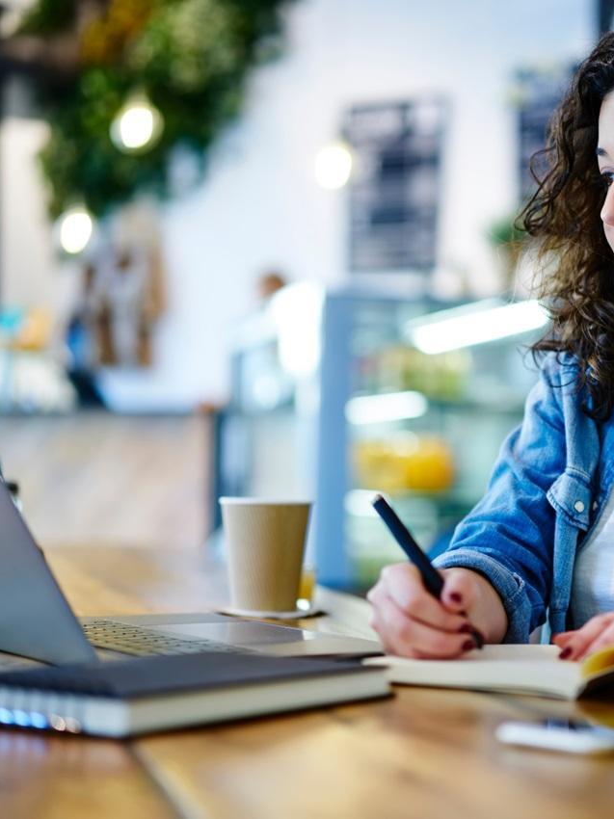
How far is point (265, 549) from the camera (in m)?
1.401
